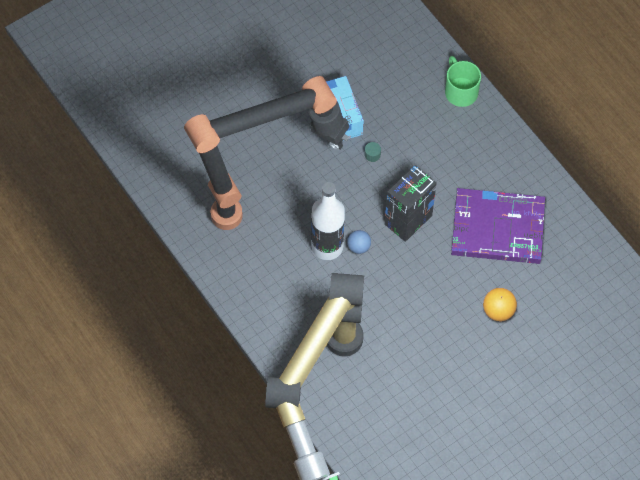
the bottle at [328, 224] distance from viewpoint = 4.4 metres
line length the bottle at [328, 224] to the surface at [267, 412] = 0.9 metres
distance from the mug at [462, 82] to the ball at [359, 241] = 0.5 metres
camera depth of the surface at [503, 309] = 4.5 metres
